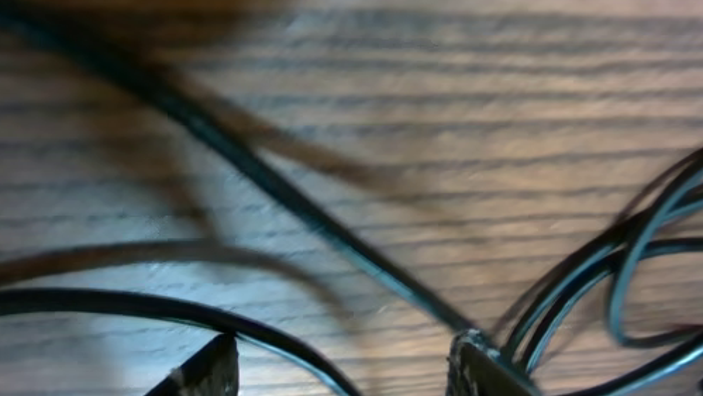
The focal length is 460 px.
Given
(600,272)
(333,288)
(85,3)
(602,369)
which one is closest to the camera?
(85,3)

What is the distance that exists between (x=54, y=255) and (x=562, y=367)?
164 millimetres

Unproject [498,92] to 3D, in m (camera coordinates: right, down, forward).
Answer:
(0.030, -0.022, 0.094)

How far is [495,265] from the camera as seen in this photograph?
12.4 centimetres

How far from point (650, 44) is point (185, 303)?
116 mm

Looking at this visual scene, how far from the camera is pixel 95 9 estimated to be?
2.68 inches

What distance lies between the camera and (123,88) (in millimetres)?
75

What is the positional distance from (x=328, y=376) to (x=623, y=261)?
3.68 inches

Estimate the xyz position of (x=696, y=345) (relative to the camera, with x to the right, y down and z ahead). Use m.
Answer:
(0.137, 0.059, 0.180)

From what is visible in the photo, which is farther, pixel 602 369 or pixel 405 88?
pixel 602 369

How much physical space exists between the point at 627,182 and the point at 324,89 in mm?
85

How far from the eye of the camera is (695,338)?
17.9cm

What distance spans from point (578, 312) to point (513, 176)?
0.223 feet

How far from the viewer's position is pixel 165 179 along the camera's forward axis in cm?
8.7

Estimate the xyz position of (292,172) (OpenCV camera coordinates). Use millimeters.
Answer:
(-12, -5, 93)

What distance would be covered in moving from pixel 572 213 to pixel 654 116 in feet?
0.097

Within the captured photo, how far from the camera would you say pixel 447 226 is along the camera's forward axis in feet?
0.366

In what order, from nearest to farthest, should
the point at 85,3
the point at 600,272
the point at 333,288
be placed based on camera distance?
the point at 85,3, the point at 333,288, the point at 600,272

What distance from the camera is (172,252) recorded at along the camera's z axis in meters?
0.096

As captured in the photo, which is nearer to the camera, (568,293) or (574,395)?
(568,293)

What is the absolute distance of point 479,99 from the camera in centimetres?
9.3

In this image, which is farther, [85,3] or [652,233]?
[652,233]

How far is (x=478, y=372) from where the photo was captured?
76 mm
